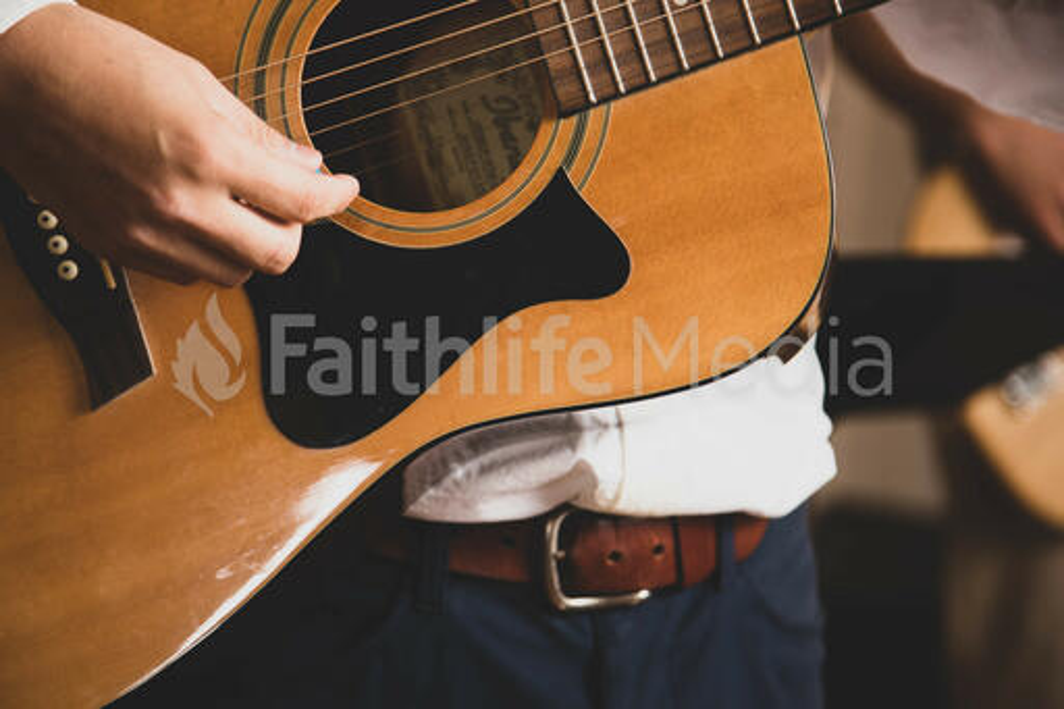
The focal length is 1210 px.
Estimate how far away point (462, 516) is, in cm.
55.6
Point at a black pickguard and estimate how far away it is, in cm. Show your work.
Position in the image: (410, 306)
Edge pixels: (264, 373), (605, 227)
Apparent size = √((605 − 264)² + (373 − 227)²) = 371 px
Real size ≈ 16.5 cm
Depth = focal length × real size / apparent size = 1210 × 16.5 / 371 = 53.8 cm
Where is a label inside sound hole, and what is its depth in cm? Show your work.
Position in the image: (462, 132)
Edge pixels: (387, 204), (526, 61)
Apparent size = √((526 − 387)² + (204 − 61)²) = 199 px
Real size ≈ 9.2 cm
Depth = focal length × real size / apparent size = 1210 × 9.2 / 199 = 55.9 cm
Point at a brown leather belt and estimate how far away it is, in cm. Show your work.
Position in the image: (580, 554)
Edge pixels: (368, 545), (751, 554)
Apparent size = √((751 − 368)² + (554 − 545)²) = 383 px
Real size ≈ 18.1 cm
Depth = focal length × real size / apparent size = 1210 × 18.1 / 383 = 57.2 cm
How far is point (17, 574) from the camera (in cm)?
52.9
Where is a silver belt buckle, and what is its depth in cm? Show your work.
Position in the image: (555, 572)
Edge pixels: (543, 527), (605, 608)
Apparent size = √((605 − 543)² + (608 − 527)²) = 102 px
Real size ≈ 4.8 cm
Depth = focal length × real size / apparent size = 1210 × 4.8 / 102 = 56.9 cm
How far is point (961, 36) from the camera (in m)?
0.596
